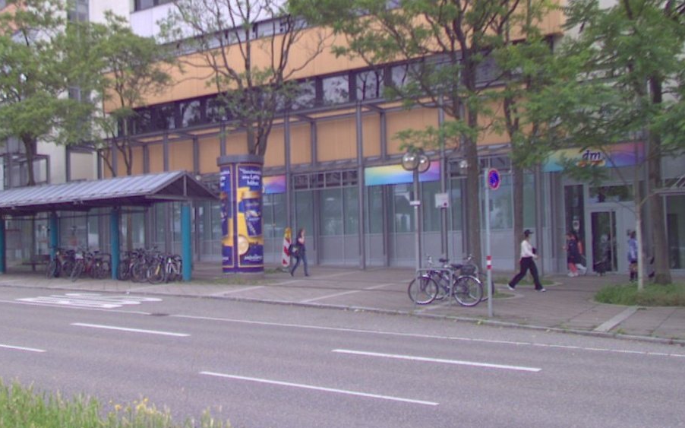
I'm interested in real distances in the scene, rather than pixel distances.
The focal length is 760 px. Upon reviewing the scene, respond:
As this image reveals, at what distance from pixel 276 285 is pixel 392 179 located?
24.2 ft

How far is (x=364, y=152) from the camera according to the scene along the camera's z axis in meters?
32.7

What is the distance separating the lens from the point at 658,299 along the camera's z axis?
1810cm

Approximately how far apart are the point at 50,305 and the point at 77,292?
3.61 metres

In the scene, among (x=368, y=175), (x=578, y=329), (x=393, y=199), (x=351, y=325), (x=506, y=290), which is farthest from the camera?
(x=393, y=199)

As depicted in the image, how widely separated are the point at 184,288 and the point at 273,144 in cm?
1230

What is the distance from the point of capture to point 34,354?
1011 cm

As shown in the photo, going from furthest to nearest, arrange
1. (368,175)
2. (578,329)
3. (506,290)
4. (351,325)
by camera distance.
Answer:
(368,175)
(506,290)
(351,325)
(578,329)

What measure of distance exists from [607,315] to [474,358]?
256 inches

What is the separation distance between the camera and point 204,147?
36759 millimetres

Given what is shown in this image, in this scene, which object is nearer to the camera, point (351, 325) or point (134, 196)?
point (351, 325)

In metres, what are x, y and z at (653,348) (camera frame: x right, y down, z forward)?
(4.77, 2.03, 12.52)

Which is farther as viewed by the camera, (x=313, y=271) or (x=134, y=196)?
(x=313, y=271)

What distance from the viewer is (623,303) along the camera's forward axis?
18.4 metres

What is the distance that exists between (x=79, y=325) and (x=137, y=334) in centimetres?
198

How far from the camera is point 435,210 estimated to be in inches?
1118

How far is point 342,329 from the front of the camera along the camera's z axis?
15.0 m

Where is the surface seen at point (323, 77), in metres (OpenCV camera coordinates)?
(-0.94, -5.91, 34.04)

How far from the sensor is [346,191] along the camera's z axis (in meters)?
33.1

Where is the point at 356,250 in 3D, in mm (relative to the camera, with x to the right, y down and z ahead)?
(538, 1517, 32967)

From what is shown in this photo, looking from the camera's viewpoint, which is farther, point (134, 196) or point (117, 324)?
point (134, 196)

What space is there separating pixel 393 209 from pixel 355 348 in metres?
20.5

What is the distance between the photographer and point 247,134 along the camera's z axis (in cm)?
2919
